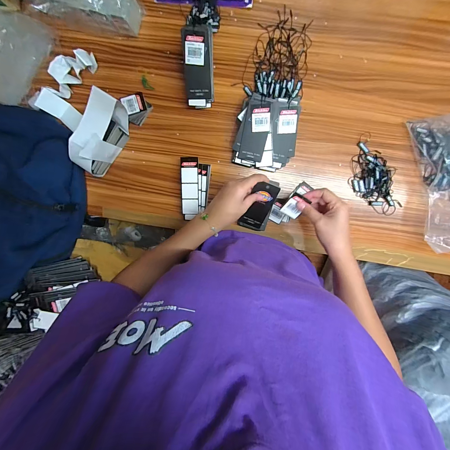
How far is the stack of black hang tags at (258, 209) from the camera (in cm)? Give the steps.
Opposite edges: (270, 181), (251, 229)
Actual size ≈ 10.8 cm
Size in the image = √((270 − 251)² + (229 − 181)²) = 52 px
Focal length ≈ 220 px
Distance = focal length × actual size ÷ size in the image = 220 × 10.8 ÷ 52 = 45.7 cm
